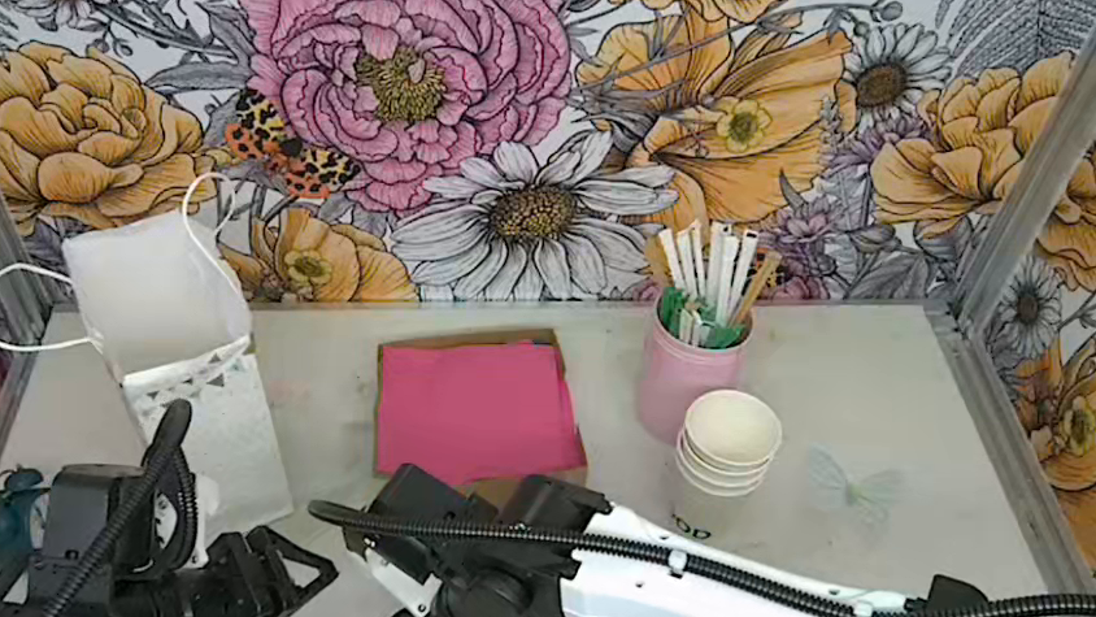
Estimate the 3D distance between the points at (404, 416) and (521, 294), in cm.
27.6
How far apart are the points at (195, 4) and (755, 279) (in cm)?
62.4
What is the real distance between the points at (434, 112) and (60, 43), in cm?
38.3
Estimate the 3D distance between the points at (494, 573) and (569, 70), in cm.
64.3
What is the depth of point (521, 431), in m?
1.044
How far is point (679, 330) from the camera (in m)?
0.978
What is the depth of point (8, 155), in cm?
110.0
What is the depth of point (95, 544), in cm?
52.0
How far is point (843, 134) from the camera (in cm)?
109.0
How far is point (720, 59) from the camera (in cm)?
101.9
